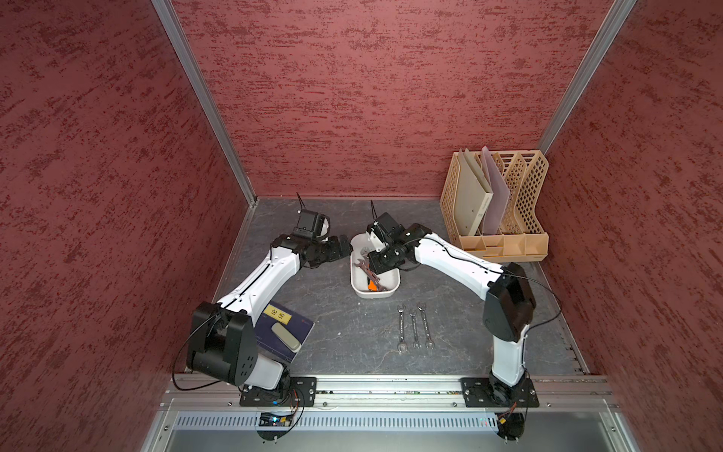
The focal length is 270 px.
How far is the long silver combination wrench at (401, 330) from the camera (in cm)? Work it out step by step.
Opposite edges: (401, 307), (401, 353)
Actual size ~ 14.1 cm
Apparent size = 353 - 307 = 46 px
Depth = focal length * actual size / apparent size = 270 * 14.1 / 46 = 82.8 cm
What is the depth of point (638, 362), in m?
0.684
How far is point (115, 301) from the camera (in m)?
0.600
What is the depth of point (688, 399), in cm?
57.9
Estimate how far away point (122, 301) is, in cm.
61.8
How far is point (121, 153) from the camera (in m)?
0.613
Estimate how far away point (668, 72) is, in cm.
62.0
